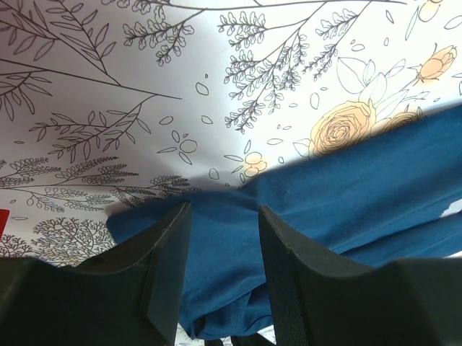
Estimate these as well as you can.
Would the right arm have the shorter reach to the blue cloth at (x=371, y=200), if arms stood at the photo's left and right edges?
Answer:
Yes.
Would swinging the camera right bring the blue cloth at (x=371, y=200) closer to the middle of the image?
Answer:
Yes.
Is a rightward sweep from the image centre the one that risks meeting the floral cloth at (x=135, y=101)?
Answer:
No.
